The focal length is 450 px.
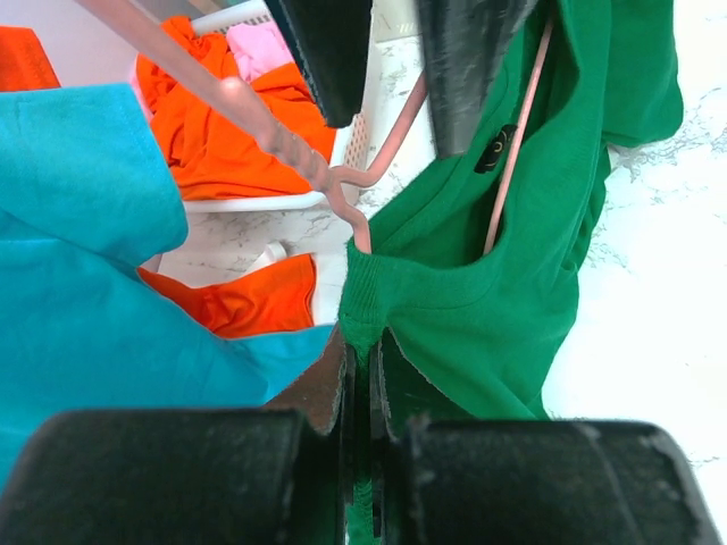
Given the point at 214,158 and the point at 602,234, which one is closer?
the point at 602,234

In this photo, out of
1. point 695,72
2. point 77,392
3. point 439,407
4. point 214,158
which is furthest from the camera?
point 214,158

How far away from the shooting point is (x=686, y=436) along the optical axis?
0.328 metres

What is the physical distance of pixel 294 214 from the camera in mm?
554

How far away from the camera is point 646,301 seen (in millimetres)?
359

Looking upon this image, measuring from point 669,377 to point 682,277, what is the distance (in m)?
0.080

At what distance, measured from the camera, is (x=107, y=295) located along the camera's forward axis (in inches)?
13.57

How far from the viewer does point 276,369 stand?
1.613ft

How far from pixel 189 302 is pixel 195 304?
11 millimetres

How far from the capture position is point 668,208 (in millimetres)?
368

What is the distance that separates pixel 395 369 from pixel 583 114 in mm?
179

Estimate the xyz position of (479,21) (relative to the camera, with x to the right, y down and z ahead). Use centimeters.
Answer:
(2.4, -5.5, 9.5)

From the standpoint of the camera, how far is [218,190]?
0.461 metres

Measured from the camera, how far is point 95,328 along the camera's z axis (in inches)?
13.42

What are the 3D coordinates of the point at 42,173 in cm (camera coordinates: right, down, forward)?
(-21.8, -6.8, 29.4)

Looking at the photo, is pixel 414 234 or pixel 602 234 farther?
pixel 602 234

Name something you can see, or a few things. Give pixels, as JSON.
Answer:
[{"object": "pink wire hanger", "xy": [516, 148]}]

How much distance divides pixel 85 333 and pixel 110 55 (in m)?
0.417
